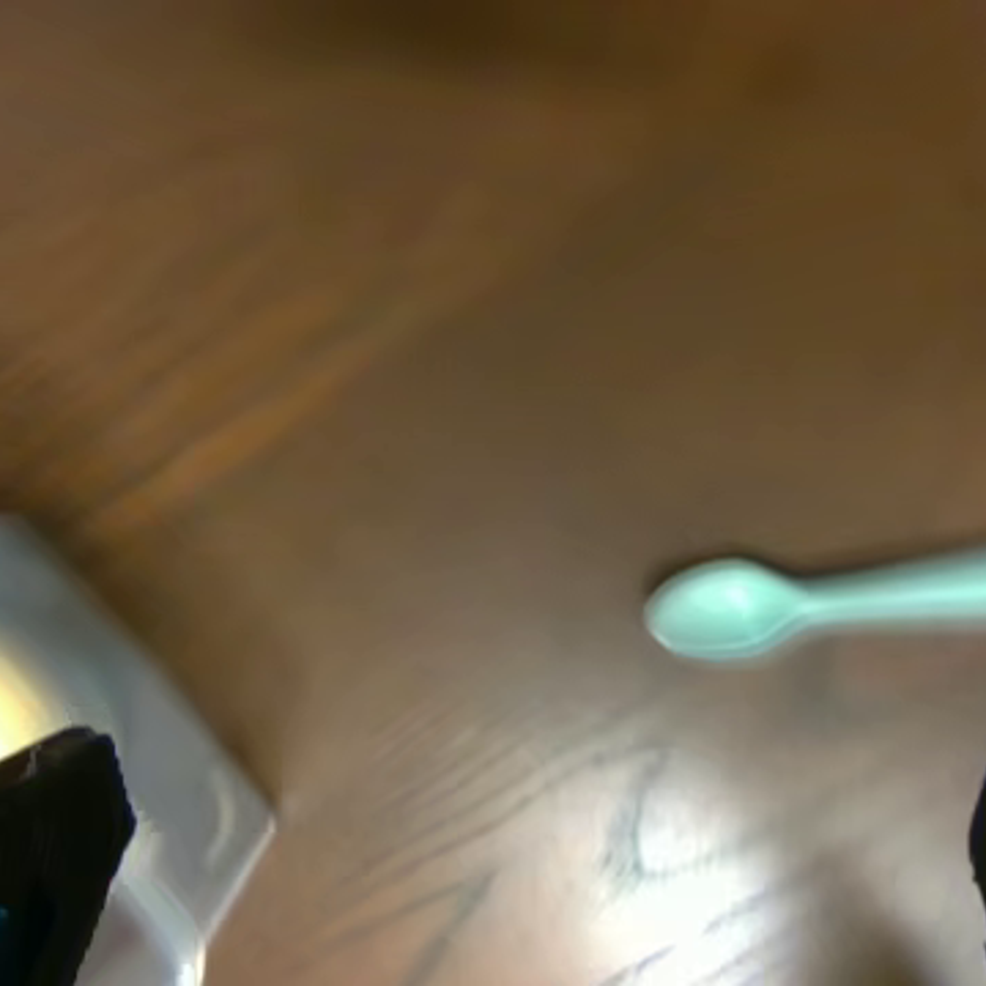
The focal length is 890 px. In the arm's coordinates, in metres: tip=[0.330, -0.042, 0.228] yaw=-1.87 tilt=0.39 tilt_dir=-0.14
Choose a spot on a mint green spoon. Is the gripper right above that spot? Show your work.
Mint green spoon: at (729, 606)
Going straight down, the gripper lands at: (583, 556)
Gap right in the picture ≈ 0.053 m
Gap up in the picture ≈ -0.017 m
Picture right, in the arm's axes = (cos(yaw), sin(yaw)) = (cos(-1.87), sin(-1.87)) = (-0.295, -0.956)
Picture up, in the arm's axes = (-sin(yaw), cos(yaw)) = (0.956, -0.295)
Move = gap right × picture right + gap up × picture up = 0.053 × (-0.295, -0.956) + (-0.017) × (0.956, -0.295) = (-0.032, -0.046) m
Goal = tip + move = (0.330, -0.042) + (-0.032, -0.046) = (0.298, -0.088) m
Length of the move = √((-0.032)² + (-0.046)²) = 0.056 m
Lined up (within 0.02 m)? 0.056 ≥ 0.02, so no
